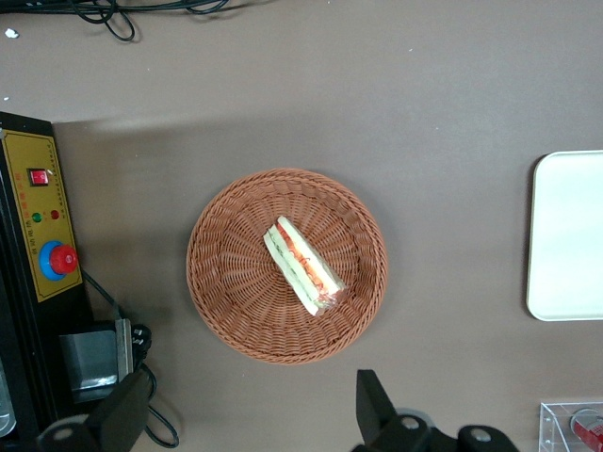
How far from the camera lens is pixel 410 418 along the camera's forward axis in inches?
4.25

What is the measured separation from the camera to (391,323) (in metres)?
0.596

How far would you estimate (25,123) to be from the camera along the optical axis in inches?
19.56

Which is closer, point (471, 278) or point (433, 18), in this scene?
point (433, 18)

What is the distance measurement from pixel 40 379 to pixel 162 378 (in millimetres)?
179

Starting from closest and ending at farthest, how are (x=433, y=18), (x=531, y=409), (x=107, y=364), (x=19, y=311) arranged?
(x=19, y=311) < (x=433, y=18) < (x=107, y=364) < (x=531, y=409)

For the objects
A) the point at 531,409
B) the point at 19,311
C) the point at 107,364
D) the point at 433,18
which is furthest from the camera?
the point at 531,409

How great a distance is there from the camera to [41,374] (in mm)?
494

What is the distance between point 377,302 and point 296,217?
174 millimetres

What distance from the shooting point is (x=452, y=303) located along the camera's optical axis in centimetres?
58.8

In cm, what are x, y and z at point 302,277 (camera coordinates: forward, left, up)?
(48.2, 0.1, -6.1)

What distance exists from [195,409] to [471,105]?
0.667m

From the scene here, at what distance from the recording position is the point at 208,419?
63.2 cm

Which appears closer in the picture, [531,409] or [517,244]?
[517,244]

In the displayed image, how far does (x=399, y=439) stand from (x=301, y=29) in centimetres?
55.9

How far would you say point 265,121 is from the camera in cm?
55.3

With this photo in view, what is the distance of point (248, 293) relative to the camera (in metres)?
0.582

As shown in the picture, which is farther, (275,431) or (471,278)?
(275,431)

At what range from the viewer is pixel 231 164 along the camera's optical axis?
564mm

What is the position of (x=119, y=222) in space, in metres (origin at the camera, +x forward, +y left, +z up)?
(0.583, 0.296, 0.013)

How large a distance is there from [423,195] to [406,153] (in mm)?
70

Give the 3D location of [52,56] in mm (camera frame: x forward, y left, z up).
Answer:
(547, 379, 262)

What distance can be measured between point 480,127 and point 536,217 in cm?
16.4
